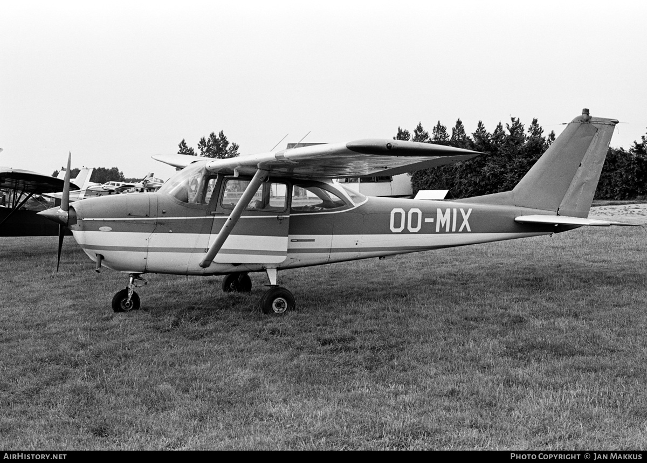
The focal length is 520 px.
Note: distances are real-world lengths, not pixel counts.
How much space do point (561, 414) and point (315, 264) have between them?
440 cm

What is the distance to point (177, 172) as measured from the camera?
292 inches

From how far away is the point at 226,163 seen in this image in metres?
6.65

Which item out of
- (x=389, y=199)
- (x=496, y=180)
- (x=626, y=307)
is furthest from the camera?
(x=496, y=180)

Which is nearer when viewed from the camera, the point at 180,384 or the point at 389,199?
the point at 180,384

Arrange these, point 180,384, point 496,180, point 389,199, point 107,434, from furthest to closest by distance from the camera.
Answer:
1. point 496,180
2. point 389,199
3. point 180,384
4. point 107,434

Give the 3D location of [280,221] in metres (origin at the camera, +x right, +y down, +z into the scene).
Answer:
(-0.60, -0.13, 7.15)

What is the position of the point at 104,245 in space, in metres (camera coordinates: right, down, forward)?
(-2.74, 0.18, 6.48)

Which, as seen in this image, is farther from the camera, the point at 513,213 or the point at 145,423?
the point at 513,213

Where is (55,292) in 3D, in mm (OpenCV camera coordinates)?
(-4322, 992, 8383)

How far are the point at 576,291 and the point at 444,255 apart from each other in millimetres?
4034

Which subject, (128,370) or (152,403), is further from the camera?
(128,370)

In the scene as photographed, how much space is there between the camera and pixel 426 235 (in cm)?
802

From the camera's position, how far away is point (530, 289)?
26.4ft

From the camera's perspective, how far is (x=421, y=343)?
5547 mm

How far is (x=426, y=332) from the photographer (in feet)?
19.4

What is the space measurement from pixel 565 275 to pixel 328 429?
22.5 ft

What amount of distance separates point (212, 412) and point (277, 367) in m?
1.08

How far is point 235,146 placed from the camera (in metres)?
59.9

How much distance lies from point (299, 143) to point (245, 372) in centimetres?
294

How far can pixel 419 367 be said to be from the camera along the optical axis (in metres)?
4.79

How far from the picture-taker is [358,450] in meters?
3.28

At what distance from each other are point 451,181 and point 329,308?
113 ft
